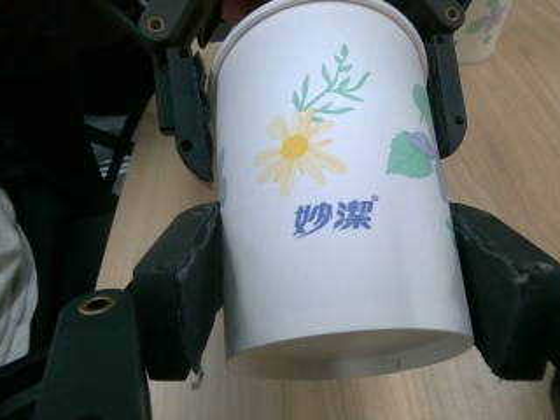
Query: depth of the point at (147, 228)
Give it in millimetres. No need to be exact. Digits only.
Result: 273
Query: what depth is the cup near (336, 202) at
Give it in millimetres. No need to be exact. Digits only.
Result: 68
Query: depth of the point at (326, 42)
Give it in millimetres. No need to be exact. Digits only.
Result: 81
